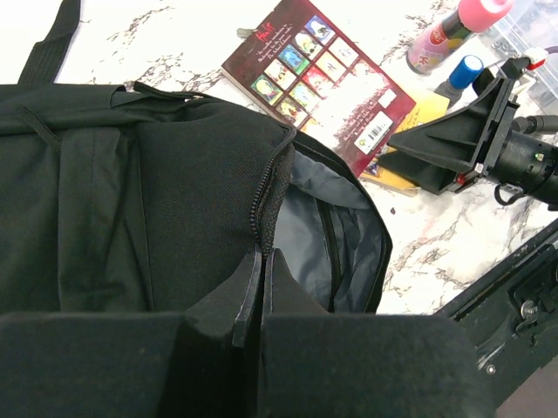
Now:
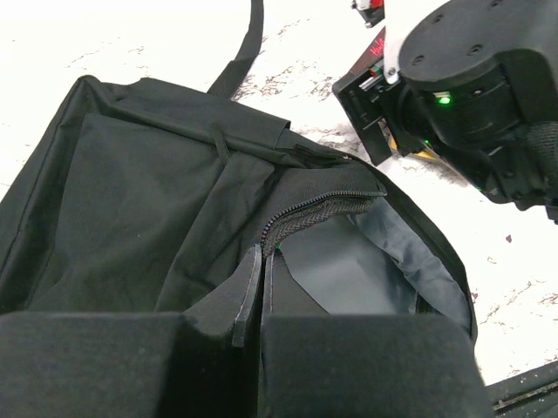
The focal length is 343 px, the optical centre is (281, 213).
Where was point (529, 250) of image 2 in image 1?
[410, 217]
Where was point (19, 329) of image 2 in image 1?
on the gripper
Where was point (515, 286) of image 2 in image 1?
[403, 253]
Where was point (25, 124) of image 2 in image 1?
out of view
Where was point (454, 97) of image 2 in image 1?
moved
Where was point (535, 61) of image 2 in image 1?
moved
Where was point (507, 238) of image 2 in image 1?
[391, 210]
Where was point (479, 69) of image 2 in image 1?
moved
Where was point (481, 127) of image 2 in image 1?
moved
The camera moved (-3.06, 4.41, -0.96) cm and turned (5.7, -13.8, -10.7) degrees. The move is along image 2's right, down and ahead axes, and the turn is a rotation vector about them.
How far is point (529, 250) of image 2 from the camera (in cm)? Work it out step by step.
In image 1: (410, 217)
Lens distortion: small
Without the rotation = (410, 217) rotated by (-5.7, 13.8, 10.7) degrees = (510, 290)
Parallax in y = 290 − 250 = 40 px
Pixels from centre = 290 − 213 = 77 px
Depth = (focal length × move down − pixels from centre × move ahead) ÷ parallax = (343 × 4.41 − 77 × (-0.96)) ÷ 40 = (1512.63 − (-73.92)) ÷ 40 = 1586.55 ÷ 40 = 39.7 cm
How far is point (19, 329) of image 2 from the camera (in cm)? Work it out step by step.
In image 1: it moves with the camera, so can't triangulate
Estimated depth ≈ 3.2 cm
